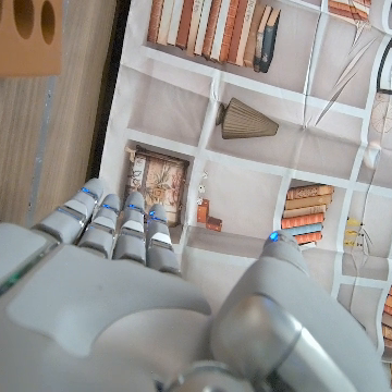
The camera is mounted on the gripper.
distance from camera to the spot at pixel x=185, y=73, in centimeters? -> about 47.3 centimeters
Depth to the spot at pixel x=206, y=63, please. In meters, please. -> about 0.486 meters
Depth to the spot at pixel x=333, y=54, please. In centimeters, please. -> about 54.8 centimeters
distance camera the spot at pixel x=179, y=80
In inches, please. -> about 18.5 inches
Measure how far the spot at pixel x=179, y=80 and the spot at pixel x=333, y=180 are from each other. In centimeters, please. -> about 39.4 centimeters
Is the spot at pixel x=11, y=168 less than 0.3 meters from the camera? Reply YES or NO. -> YES
